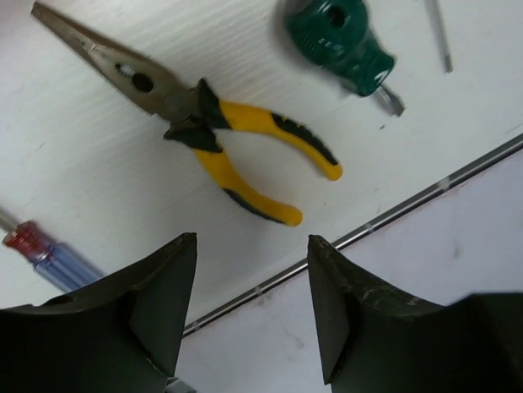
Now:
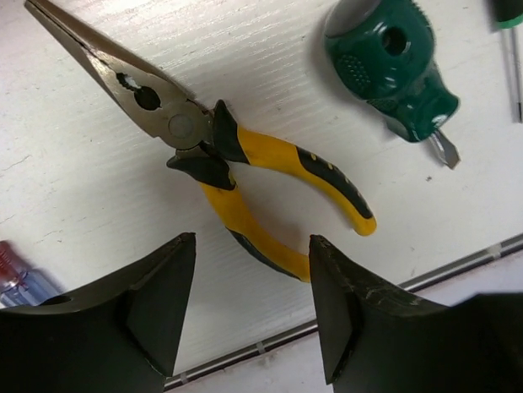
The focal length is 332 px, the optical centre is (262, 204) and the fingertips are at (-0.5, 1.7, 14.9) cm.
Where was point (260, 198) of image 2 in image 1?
[245, 157]
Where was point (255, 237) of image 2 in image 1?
[245, 192]
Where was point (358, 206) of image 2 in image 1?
[326, 156]
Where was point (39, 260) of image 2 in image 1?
[61, 235]
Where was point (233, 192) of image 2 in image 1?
[221, 154]
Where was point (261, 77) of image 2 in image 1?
[234, 54]
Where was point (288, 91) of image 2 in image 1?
[258, 64]
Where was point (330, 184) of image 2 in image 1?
[300, 140]
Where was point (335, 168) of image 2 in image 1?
[302, 127]
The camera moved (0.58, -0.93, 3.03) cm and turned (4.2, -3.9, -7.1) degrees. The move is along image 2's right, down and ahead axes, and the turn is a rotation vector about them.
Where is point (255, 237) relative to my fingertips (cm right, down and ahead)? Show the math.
Match in image 1: (245, 192)
Lens distortion: small
Corrected for the turn = (245, 192) rotated by (-4.2, 3.9, 7.1) degrees = (268, 216)
Shift in y = 216 - 237 = -21 px
Pixels from centre = 216 - 204 = 12 px
Depth = (focal length * move down - pixels from centre * move ahead) / shift = (332 * (-0.93) - 12 * 3.03) / (-21) = (-308.76 - 36.36) / (-21) = -345.12 / (-21) = 16.4 cm
Right of the camera = (x - centre x) * depth / focal length = (255 - 262) * 16.4 / 332 = -0.3 cm
Down from the camera = (y - centre y) * depth / focal length = (237 - 204) * 16.4 / 332 = 1.6 cm
Offset = (right, down, depth) - fingertips = (-0.3, 1.6, 16.4) - (-0.5, 1.7, 14.9) = (0.2, -0.1, 1.5) cm
Between the fingers? maybe
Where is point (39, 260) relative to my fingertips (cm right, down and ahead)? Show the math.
Match in image 1: (61, 235)
Lens distortion: small
Corrected for the turn = (61, 235) rotated by (-4.2, 3.9, 7.1) degrees = (86, 235)
Shift in x = 86 - 39 = 47 px
Pixels from centre = 86 - 262 = -176 px
Depth = (focal length * move right - pixels from centre * move ahead) / shift = (332 * 0.58 - (-176) * 3.03) / 47 = (192.56 - (-533.28)) / 47 = 725.84 / 47 = 15.4 cm
Right of the camera: about -10.5 cm
Down from the camera: about 2.6 cm
Offset = (right, down, depth) - fingertips = (-10.5, 2.6, 15.4) - (-0.5, 1.7, 14.9) = (-10.0, 0.9, 0.5) cm
Between the fingers? no
